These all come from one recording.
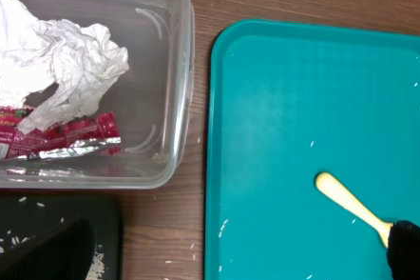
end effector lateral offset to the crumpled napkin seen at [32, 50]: 18.5 centimetres to the left.
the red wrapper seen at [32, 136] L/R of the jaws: Left.
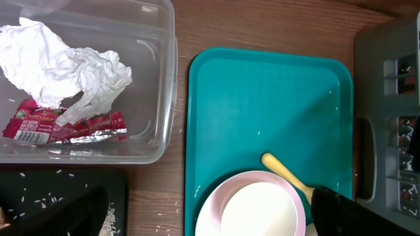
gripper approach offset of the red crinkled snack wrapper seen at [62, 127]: 16.1 centimetres.
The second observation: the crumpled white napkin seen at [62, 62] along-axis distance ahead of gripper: 20.3 centimetres.
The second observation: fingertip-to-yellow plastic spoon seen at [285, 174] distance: 30.4 centimetres.
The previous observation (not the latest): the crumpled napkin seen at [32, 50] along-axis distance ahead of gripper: 19.9 centimetres.
